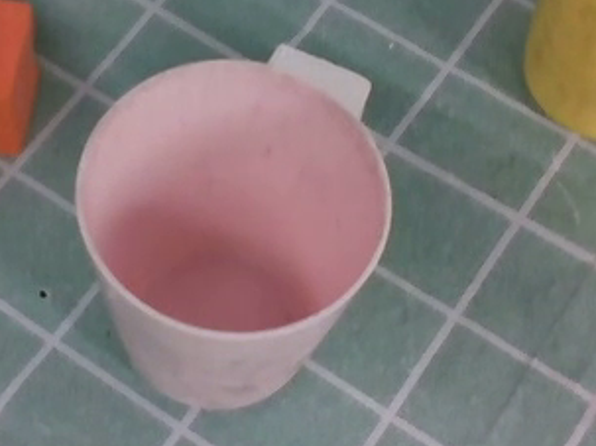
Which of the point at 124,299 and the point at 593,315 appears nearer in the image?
the point at 124,299

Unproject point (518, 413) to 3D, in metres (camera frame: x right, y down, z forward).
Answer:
(0.068, 0.060, 0.384)

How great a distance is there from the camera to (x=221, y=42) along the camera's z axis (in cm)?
43.1

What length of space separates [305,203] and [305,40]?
0.106 metres

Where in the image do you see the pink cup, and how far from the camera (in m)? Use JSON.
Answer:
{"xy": [229, 226], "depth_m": 0.375}

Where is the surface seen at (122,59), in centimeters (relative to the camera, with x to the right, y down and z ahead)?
(-6.2, -5.9, 42.3)

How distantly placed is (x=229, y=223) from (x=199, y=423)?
0.063 m

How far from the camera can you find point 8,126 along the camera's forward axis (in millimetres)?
382

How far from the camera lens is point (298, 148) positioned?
0.337 m

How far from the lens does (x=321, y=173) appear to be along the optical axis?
337mm

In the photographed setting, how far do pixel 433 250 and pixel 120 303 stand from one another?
5.50 inches

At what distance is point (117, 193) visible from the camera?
0.330 m

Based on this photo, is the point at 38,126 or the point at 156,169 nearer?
the point at 156,169

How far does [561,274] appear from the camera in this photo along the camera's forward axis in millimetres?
408

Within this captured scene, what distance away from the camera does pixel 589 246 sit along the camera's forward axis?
41.4 centimetres

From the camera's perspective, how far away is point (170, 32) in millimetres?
431

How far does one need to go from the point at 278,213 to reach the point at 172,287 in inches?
1.79
